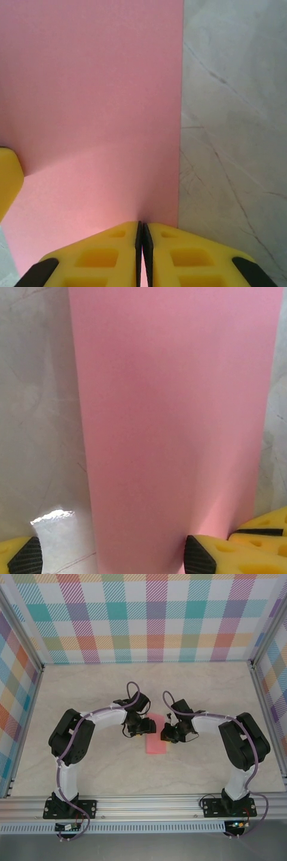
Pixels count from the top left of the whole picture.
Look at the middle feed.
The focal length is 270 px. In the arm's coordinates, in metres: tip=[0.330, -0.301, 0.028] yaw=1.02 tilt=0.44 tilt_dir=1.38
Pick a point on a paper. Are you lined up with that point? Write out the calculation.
Paper: at (174, 419)
Spot straight below the gripper: (101, 534)
Offset right in the image ≈ 0.028 m
Offset up in the image ≈ 0.043 m
Image right, in the arm's axes = (cos(yaw), sin(yaw)) = (cos(1.02), sin(1.02)) = (0.523, 0.852)
Image up, in the arm's axes = (-sin(yaw), cos(yaw)) = (-0.852, 0.523)
Move = offset right · image right + offset up · image up = 0.028 · (0.523, 0.852) + 0.043 · (-0.852, 0.523) = (-0.022, 0.046) m
Goal = tip + move = (0.330, -0.301) + (-0.022, 0.046) = (0.308, -0.255) m
Length of the move = √((-0.022)² + 0.046²) = 0.051 m
Lined up (within 0.02 m)? 0.051 ≥ 0.02, so no
